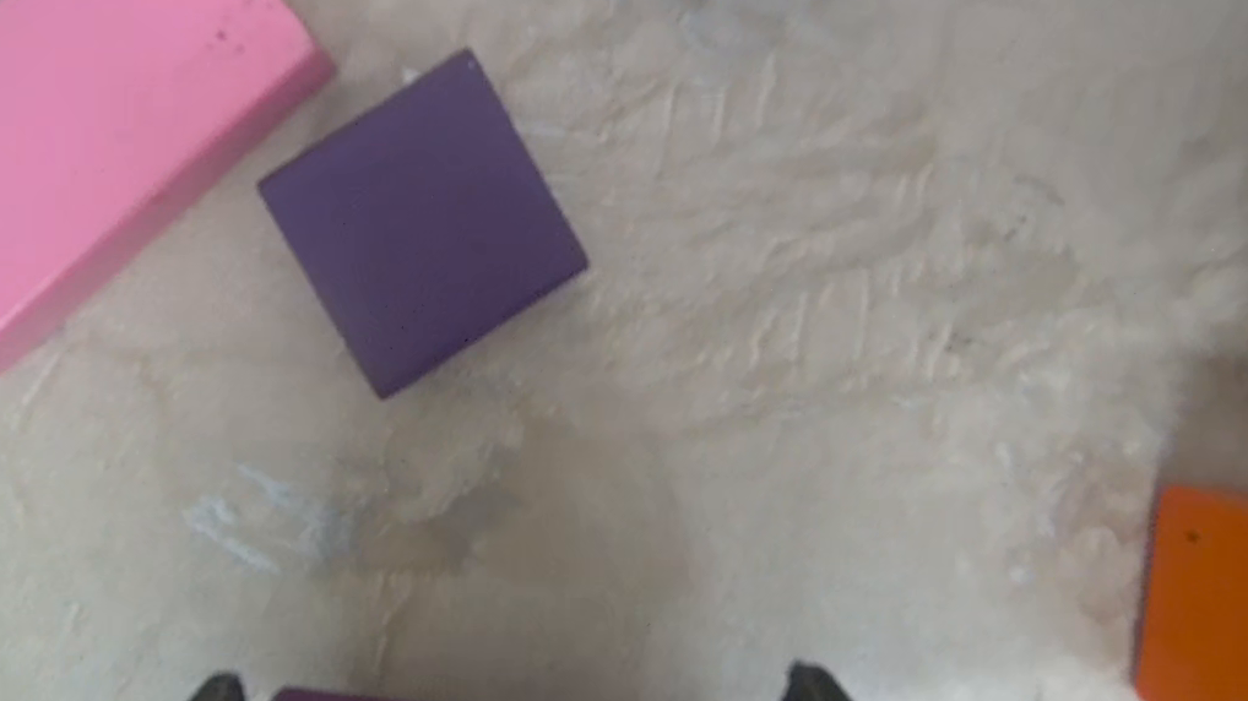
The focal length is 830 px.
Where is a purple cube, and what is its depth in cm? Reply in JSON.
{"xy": [416, 208], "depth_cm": 10.1}
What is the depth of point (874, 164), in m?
0.119
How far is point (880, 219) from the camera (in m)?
0.119
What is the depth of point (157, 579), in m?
0.116
